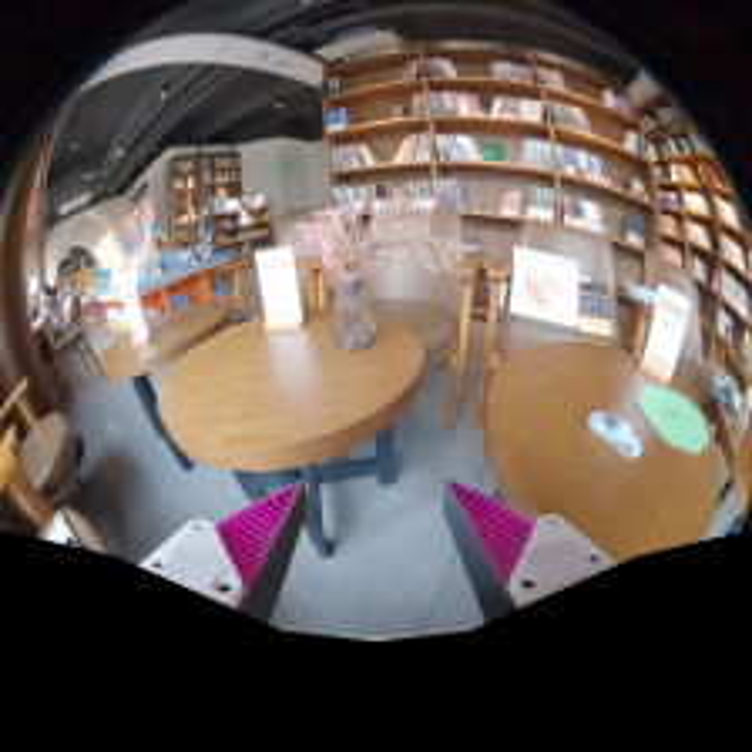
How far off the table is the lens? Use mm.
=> about 275 mm
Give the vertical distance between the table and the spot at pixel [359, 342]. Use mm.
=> about 17 mm
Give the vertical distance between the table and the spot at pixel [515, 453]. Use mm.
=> about 0 mm
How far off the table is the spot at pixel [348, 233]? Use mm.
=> about 238 mm
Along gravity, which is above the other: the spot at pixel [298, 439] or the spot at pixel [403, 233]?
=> the spot at pixel [403, 233]
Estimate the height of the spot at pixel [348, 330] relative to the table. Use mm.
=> about 44 mm
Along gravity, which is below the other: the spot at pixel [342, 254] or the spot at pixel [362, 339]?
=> the spot at pixel [362, 339]
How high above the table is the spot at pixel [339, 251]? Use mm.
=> about 205 mm
